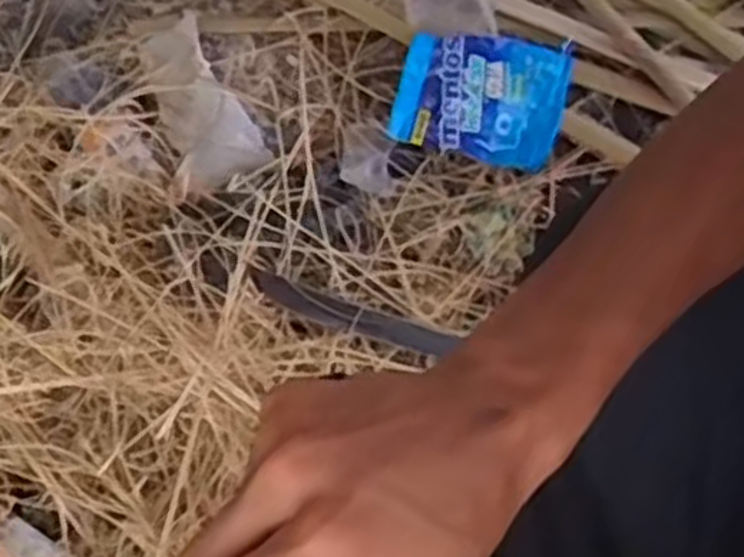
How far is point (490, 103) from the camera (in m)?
1.10
